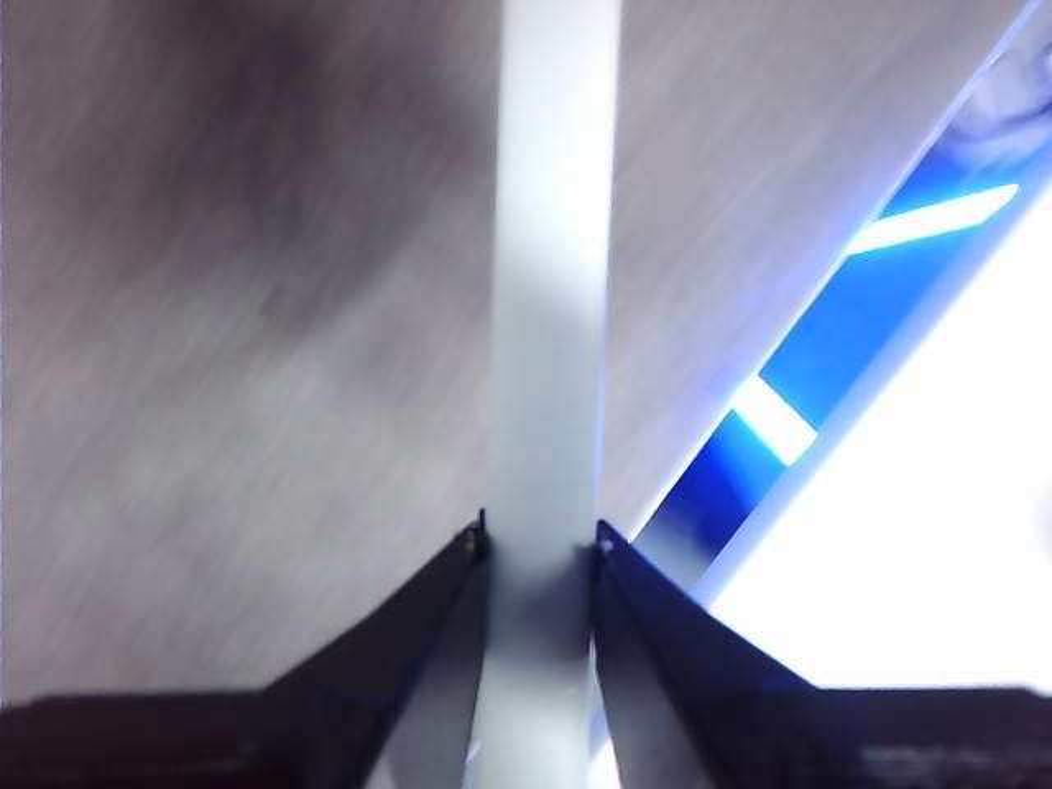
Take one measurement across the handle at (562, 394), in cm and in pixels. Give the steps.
Physical span ≈ 1.6 cm
Edges: (494, 392), (601, 396)
Apparent span = √((601 − 494)² + (396 − 392)²) = 107 px
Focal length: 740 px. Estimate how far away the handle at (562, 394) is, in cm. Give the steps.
Distance from the camera = focal length × physical span ÷ apparent span = 740 × 1.6 ÷ 107 = 11.1 cm
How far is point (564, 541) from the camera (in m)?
0.111
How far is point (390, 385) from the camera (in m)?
0.256
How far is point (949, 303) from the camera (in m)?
0.253
